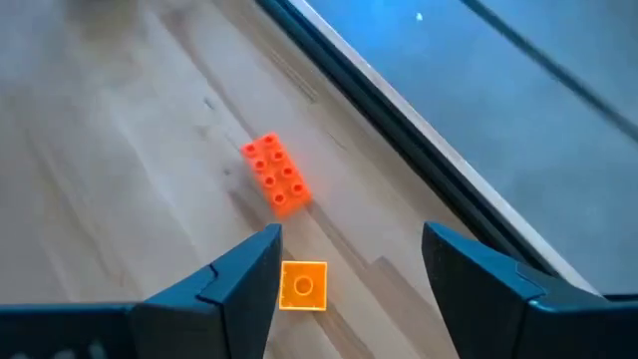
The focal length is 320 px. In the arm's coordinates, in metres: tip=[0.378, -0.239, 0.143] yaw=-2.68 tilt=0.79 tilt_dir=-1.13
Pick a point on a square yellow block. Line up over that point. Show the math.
Square yellow block: at (304, 274)
Going straight down, the gripper lands at: (334, 286)
Offset right in the picture ≈ -0.022 m
Offset up in the picture ≈ 0.004 m
Picture right, in the arm's axes = (cos(yaw), sin(yaw)) = (cos(-2.68), sin(-2.68)) = (-0.895, -0.445)
Picture up, in the arm's axes = (-sin(yaw), cos(yaw)) = (0.445, -0.895)
Move = offset right × picture right + offset up × picture up = -0.022 × (-0.895, -0.445) + 0.004 × (0.445, -0.895) = (0.021, 0.006) m
Goal = tip + move = (0.378, -0.239) + (0.021, 0.006) = (0.399, -0.233) m
Distance to move = √(0.021² + 0.006²) = 0.022 m
Lined up already (within 0.02 m)? 0.022 ≥ 0.02, so no
